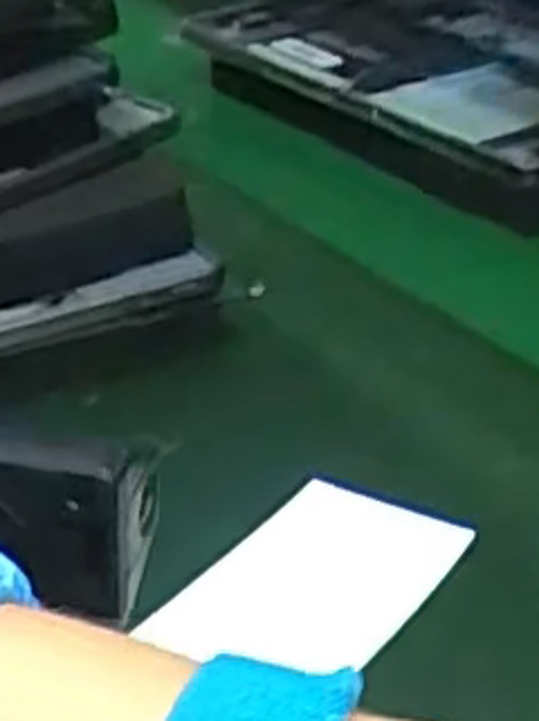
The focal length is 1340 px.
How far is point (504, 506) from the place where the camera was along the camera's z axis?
0.39 metres

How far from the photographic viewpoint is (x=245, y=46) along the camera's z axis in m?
0.74

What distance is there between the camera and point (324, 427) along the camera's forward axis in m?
0.42

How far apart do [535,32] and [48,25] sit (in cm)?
37.1

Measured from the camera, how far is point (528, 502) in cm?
38.7

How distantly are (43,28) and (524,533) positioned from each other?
9.21 inches

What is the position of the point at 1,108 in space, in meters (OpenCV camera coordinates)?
(-0.089, -0.083, 0.461)

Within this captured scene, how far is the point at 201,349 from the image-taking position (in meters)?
0.45

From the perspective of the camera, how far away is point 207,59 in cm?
72.6

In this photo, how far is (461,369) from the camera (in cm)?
45.3

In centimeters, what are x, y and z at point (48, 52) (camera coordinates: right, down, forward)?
(-7.4, -10.3, 46.8)

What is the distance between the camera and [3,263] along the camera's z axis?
447 mm

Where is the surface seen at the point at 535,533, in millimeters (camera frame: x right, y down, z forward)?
(76, 49, 377)

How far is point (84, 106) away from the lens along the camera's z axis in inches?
19.00
